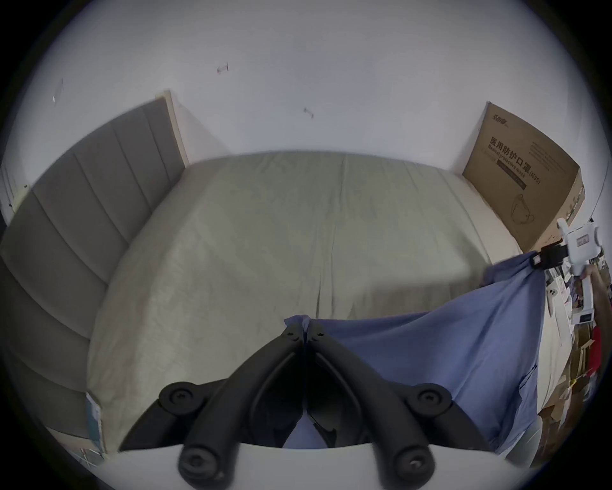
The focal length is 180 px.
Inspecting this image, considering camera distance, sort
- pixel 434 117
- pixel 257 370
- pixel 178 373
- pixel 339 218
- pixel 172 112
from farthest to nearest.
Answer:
pixel 434 117
pixel 172 112
pixel 339 218
pixel 178 373
pixel 257 370

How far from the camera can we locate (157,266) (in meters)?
0.332

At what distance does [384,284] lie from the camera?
0.319 m

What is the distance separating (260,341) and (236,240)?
8.78 inches

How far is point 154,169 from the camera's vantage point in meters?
0.463

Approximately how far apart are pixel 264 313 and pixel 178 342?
6.76 inches

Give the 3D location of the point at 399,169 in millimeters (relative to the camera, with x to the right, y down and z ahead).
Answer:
(382, -312, 640)

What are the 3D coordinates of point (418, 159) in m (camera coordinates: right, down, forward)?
(0.561, -0.435, 0.728)

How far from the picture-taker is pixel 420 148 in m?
0.686

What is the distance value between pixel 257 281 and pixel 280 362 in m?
0.264

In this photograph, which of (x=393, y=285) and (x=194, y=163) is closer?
(x=393, y=285)

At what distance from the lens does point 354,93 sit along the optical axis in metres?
0.528

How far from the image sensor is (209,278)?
1.049 feet

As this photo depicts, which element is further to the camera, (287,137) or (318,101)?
(287,137)

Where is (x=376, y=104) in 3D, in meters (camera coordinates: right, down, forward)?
(0.288, -0.577, 0.554)

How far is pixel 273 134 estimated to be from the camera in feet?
2.167

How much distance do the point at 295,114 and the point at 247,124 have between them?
20.2 cm

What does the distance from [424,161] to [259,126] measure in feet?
2.653

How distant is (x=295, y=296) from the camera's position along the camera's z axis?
304 mm

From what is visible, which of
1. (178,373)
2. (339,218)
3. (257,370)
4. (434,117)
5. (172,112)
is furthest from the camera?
(434,117)

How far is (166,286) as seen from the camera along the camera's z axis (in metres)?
0.302

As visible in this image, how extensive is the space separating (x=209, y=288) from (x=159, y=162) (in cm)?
56.5

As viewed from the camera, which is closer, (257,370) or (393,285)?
(257,370)
